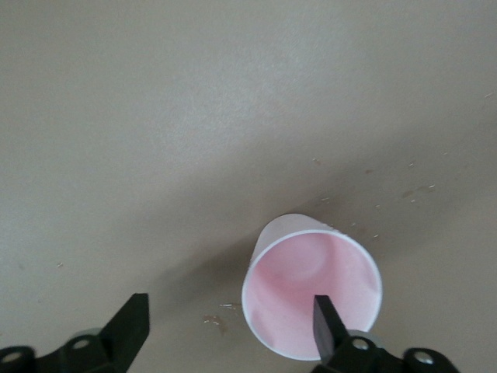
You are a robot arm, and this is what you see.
> What translation of the gripper, in its own frame, lands the fingertips on the pink cup?
1: right by 0.051 meters / up by 0.001 meters / forward by 0.073 meters
2: left by 0.051 meters / up by 0.001 meters / forward by 0.073 meters
1
